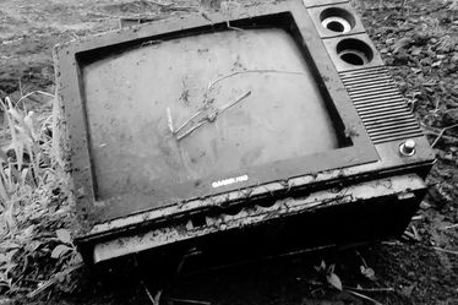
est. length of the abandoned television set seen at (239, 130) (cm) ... 42.1
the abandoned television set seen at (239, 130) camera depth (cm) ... 78.2
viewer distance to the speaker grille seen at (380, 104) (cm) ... 76.5
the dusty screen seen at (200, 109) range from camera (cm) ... 80.2
